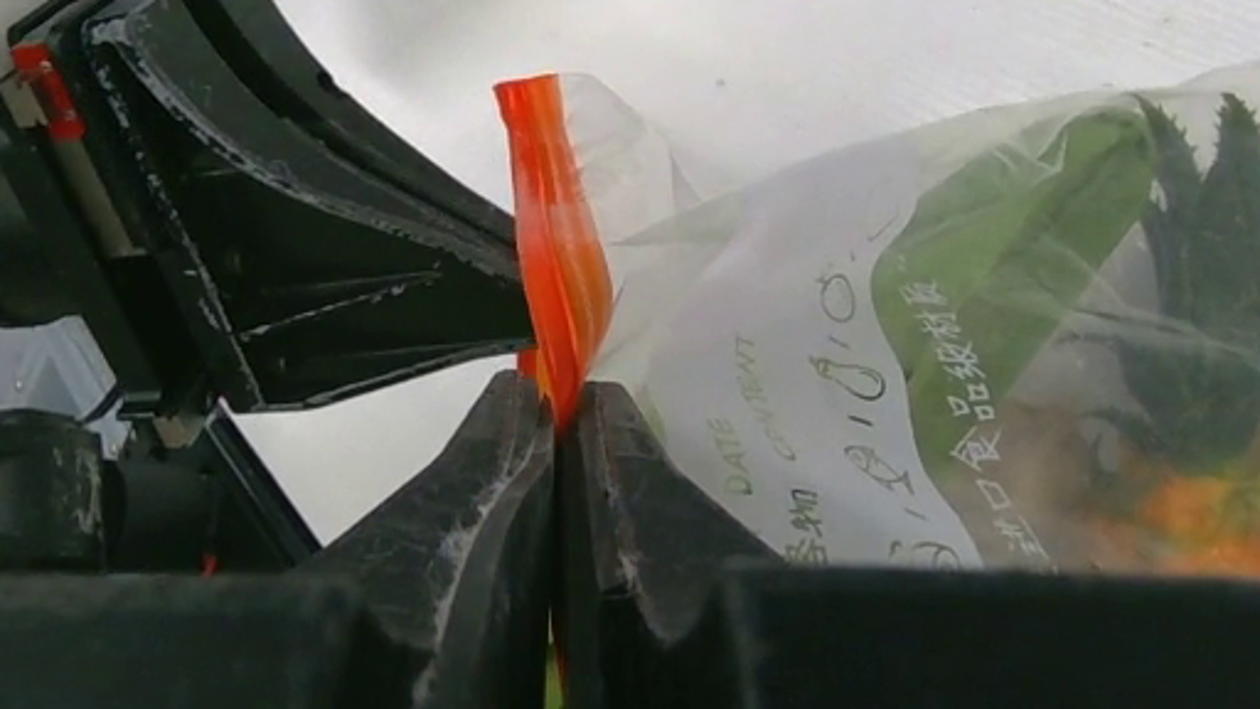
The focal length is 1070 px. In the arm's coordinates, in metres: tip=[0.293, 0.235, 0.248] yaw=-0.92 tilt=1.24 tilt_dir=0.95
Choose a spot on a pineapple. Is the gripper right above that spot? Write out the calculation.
Pineapple: pixel (1248, 488)
Spot straight below the gripper: (1033, 465)
Offset right in the image ≈ 0.051 m
Offset up in the image ≈ -0.007 m
Image right, in the arm's axes = (cos(yaw), sin(yaw)) = (cos(-0.92), sin(-0.92)) = (0.606, -0.796)
Image up, in the arm's axes = (-sin(yaw), cos(yaw)) = (0.796, 0.606)
Move = offset right × image right + offset up × image up = 0.051 × (0.606, -0.796) + (-0.007) × (0.796, 0.606) = (0.025, -0.045) m
Target = tip + move = (0.293, 0.235) + (0.025, -0.045) = (0.318, 0.190) m
Length of the move = √(0.025² + (-0.045)²) = 0.051 m
Lined up (within 0.02 m)? 0.051 ≥ 0.02, so no
